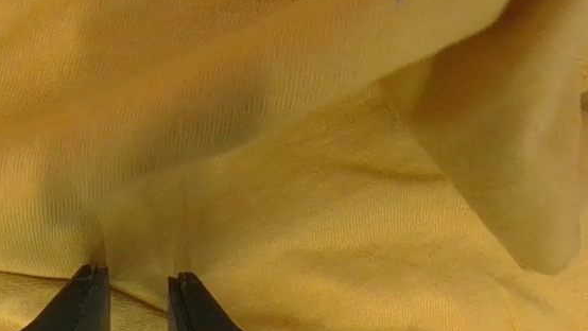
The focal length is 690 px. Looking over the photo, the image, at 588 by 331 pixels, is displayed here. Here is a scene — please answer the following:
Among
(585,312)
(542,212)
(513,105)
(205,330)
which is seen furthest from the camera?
(585,312)

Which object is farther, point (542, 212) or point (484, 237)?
point (484, 237)

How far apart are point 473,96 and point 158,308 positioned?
0.080 m

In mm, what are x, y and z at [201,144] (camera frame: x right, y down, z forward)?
(-17, -4, 126)

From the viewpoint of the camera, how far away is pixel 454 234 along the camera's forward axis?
0.167m

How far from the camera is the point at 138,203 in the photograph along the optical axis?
13.7cm

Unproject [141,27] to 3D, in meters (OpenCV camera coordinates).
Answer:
(-0.027, -0.025, 0.121)

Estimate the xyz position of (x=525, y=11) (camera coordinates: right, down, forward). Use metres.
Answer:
(0.036, -0.024, 0.121)

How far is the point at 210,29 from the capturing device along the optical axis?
0.405 ft

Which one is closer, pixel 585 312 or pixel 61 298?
pixel 61 298

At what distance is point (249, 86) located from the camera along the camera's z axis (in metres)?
0.121

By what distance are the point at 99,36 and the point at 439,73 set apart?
61 millimetres

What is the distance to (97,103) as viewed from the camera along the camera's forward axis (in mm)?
122

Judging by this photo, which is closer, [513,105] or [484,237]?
[513,105]

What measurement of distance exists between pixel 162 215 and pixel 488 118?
0.065 meters

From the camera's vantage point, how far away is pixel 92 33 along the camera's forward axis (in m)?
0.120

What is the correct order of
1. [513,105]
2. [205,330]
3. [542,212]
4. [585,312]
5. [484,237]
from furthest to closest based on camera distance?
[585,312]
[484,237]
[542,212]
[513,105]
[205,330]

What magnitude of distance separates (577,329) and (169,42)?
136 mm

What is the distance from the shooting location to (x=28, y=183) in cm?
12.2

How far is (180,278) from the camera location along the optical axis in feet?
0.440

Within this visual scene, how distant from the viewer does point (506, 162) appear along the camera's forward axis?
0.447 ft

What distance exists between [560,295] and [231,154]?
0.098 meters

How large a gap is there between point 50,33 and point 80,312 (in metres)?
0.050
